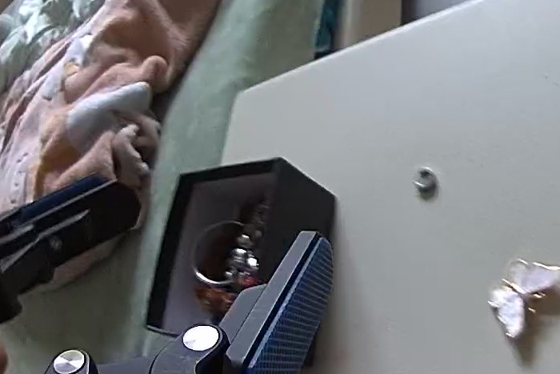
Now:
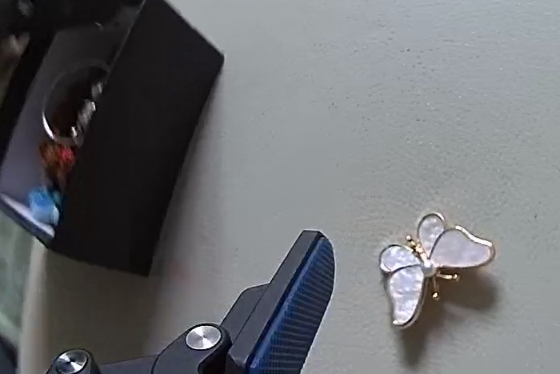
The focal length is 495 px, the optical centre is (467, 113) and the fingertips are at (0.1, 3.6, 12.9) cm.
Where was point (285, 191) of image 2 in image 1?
[408, 276]
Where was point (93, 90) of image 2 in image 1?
[239, 241]
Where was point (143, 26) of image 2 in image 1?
[281, 183]
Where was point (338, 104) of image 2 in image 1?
[431, 208]
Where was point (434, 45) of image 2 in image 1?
[488, 151]
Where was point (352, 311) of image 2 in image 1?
[478, 340]
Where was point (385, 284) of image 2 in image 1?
[496, 315]
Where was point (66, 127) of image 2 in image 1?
[219, 273]
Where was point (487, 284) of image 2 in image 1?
out of view
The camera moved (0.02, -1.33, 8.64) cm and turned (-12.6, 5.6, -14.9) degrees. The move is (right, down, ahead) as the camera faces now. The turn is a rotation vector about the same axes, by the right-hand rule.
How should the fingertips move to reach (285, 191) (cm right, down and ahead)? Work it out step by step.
In image 1: (408, 276)
Lens distortion: too large to triangulate
Depth ≈ 18.7 cm
Right of the camera ≈ -7.3 cm
Down from the camera ≈ 3.1 cm
Offset = (right, down, depth) − fingertips = (-7.3, 3.1, 18.7) − (0.1, 3.6, 12.9) = (-7.4, -0.5, 5.8) cm
Between the fingers? no
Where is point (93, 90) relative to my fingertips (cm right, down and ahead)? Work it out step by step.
In image 1: (239, 241)
Lens distortion: too large to triangulate
Depth ≈ 20.9 cm
Right of the camera ≈ -20.1 cm
Down from the camera ≈ -1.2 cm
Offset = (right, down, depth) − fingertips = (-20.1, -1.2, 20.9) − (0.1, 3.6, 12.9) = (-20.2, -4.8, 8.0) cm
Between the fingers? no
